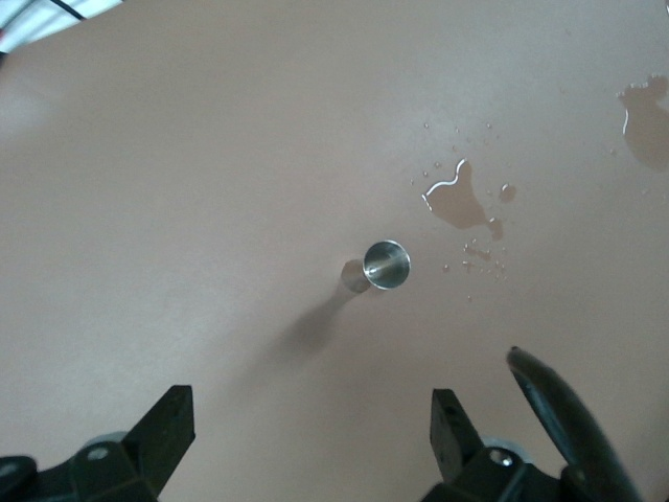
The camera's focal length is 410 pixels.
I want the depth gap: how far behind the spot at pixel x=82, y=465 is the spot at pixel x=26, y=451? Answer: 31.6 centimeters
how far away is the spot at pixel x=130, y=364 from the camera in this shot Answer: 44.5 centimeters
Please verify whether the lens is less than 35 centimeters from the spot at pixel x=231, y=170. Answer yes or no. Answer: no
More than 50 centimeters between the camera and the spot at pixel x=635, y=146? Answer yes or no. Answer: yes
